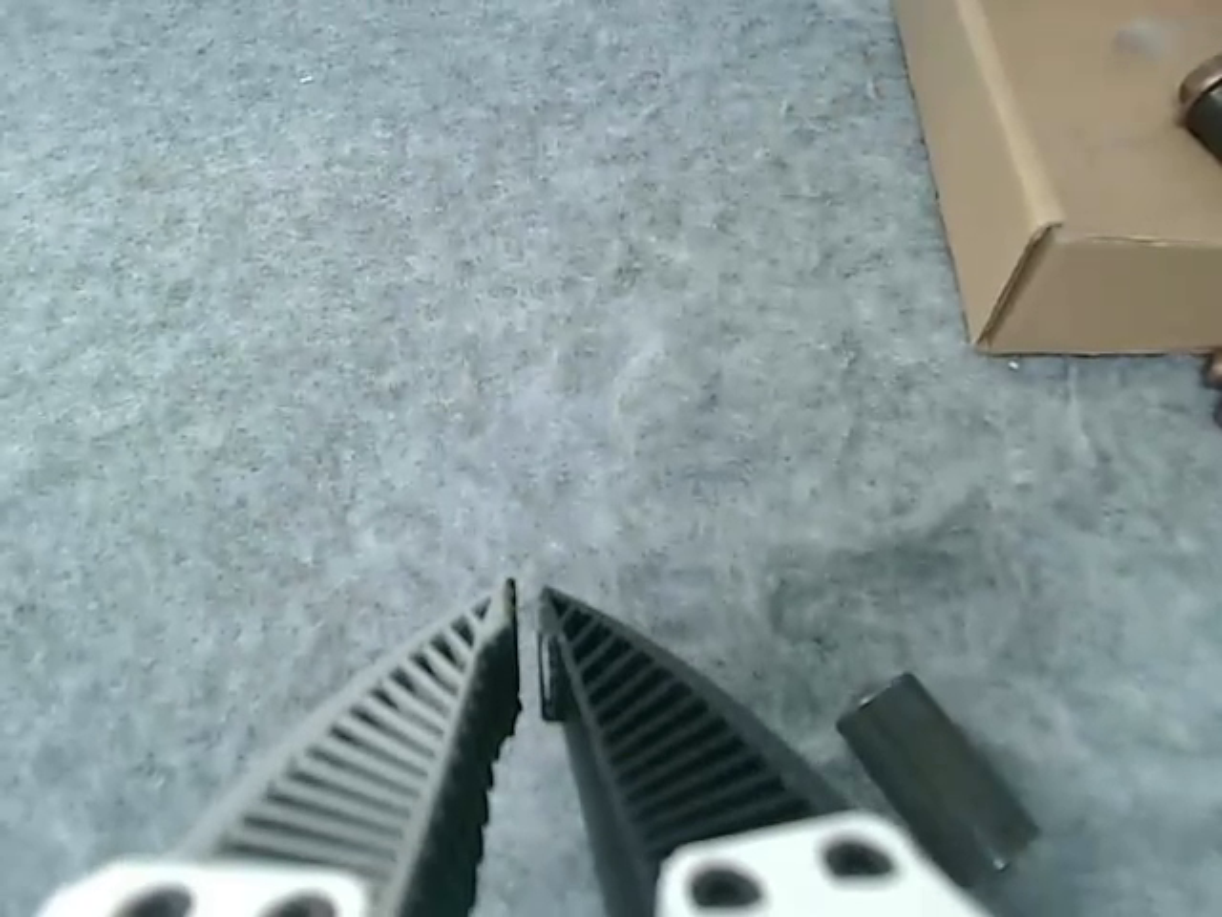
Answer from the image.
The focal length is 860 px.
- The short black cylindrical sleeve — how wide is it in reality? Tell me briefly.
- Maybe 18mm.
- Of the short black cylindrical sleeve and the grey felt table cover, which one is farther from the camera? Tell me briefly.
- The grey felt table cover, I'd say.
